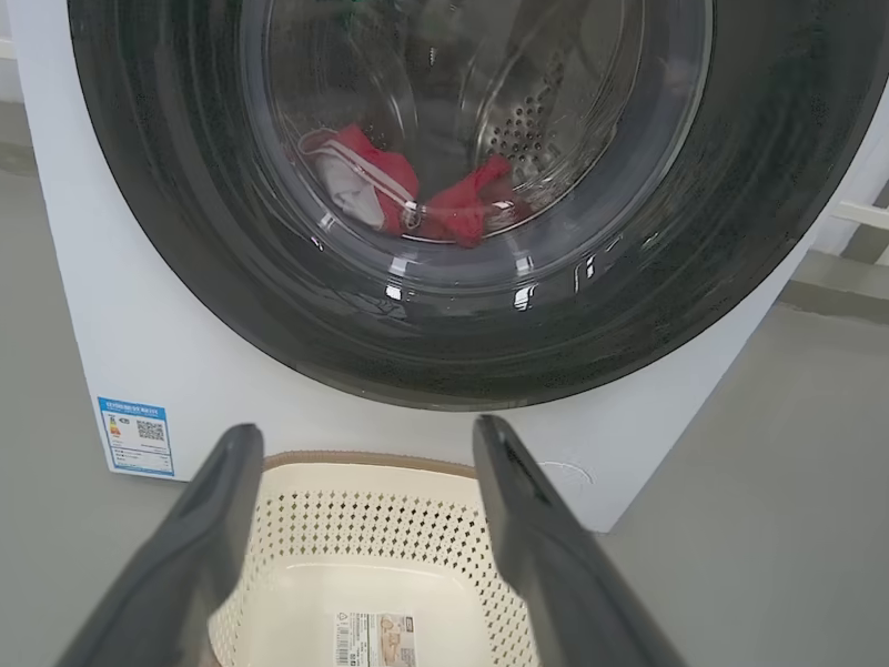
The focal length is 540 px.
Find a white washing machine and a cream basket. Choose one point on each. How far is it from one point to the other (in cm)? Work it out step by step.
White washing machine: at (442, 177), depth ≈ 45.4 cm
Cream basket: at (367, 546), depth ≈ 54.9 cm
Difference in the image plane ≈ 35.2 cm
Depth difference = 54.9 - 45.4 = 9.5 cm
Total distance = sqrt(difference in the image plane^2 + depth difference^2) = sqrt(35.2^2 + 9.5^2) = 36.5 cm
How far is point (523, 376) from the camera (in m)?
0.422
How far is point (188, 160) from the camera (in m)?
0.342
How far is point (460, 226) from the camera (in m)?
0.466
